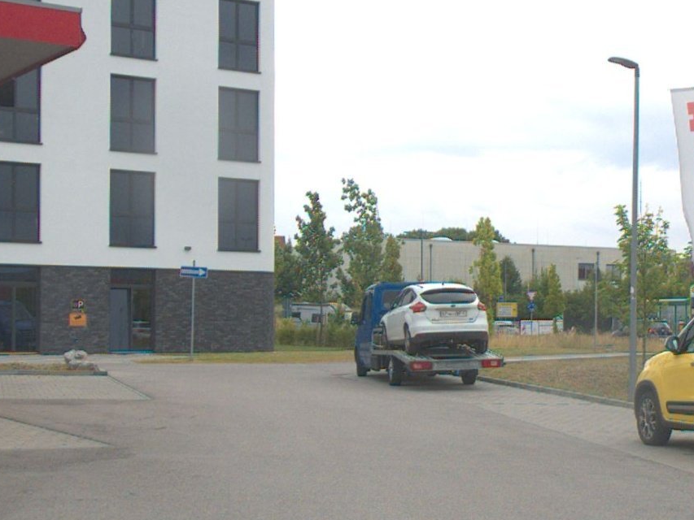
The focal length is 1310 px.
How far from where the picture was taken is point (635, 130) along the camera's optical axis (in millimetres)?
23952

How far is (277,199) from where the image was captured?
50.0 meters

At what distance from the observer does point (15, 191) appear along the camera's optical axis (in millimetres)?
44878

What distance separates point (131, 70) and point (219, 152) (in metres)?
4.20

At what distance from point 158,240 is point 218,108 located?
17.1 ft

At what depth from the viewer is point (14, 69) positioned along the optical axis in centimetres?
1575

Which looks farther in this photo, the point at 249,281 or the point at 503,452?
the point at 249,281

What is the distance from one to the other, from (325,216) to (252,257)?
1074 cm

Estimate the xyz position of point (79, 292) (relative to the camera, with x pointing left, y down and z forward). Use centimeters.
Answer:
(912, 107, 4571)

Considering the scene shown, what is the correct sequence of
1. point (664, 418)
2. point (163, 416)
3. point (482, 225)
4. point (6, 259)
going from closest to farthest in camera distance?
point (664, 418) → point (163, 416) → point (6, 259) → point (482, 225)

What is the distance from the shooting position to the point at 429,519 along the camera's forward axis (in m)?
9.25

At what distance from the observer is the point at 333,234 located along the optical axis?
59.9m

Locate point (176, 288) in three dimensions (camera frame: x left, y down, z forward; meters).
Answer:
(6.08, 0.99, 47.55)

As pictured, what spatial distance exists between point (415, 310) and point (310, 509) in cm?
1839

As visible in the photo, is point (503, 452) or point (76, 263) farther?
point (76, 263)

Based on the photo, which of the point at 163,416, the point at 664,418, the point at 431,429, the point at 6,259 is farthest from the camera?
the point at 6,259

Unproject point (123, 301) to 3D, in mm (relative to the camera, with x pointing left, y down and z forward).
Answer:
(7869, 1414, 47048)

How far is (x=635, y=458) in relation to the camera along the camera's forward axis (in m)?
13.5

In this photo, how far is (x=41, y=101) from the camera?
45.4 m

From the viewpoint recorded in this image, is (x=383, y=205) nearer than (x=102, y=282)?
No

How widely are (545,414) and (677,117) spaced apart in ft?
39.7

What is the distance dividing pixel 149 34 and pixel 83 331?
10.4m

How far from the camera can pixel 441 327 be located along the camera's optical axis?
27531 millimetres
